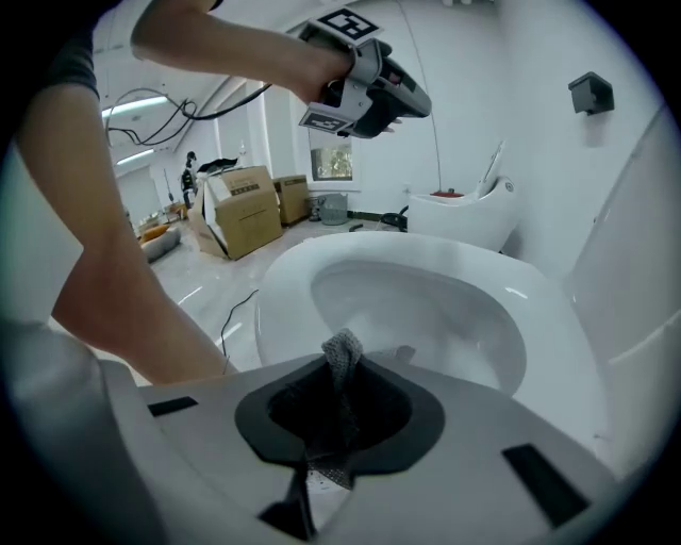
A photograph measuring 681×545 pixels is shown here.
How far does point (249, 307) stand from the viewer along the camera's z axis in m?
0.777

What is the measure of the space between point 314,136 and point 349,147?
63.0 cm

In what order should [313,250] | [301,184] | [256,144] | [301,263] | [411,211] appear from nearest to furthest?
[301,263]
[313,250]
[411,211]
[301,184]
[256,144]

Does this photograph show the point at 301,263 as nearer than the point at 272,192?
Yes

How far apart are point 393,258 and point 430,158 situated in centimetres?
167.1

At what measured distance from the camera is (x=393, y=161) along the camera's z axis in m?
1.477

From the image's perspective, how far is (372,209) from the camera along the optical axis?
1.876 metres

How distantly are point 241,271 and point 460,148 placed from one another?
2.147 metres

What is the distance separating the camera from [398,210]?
172.7 cm

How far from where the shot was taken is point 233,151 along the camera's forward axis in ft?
8.296

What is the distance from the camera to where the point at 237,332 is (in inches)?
25.34

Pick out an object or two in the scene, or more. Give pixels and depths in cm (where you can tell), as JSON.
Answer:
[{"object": "seat", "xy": [286, 266], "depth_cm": 20.8}, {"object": "cloth", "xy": [342, 410]}]

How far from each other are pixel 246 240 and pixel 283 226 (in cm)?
71.1

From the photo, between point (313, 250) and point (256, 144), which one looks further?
point (256, 144)

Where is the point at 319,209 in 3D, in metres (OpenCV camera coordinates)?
(-0.291, -0.764, 1.795)

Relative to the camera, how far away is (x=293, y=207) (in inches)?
70.40

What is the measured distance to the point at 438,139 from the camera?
3.723 ft

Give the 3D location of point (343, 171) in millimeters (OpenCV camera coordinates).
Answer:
(-23, -1433, 2031)
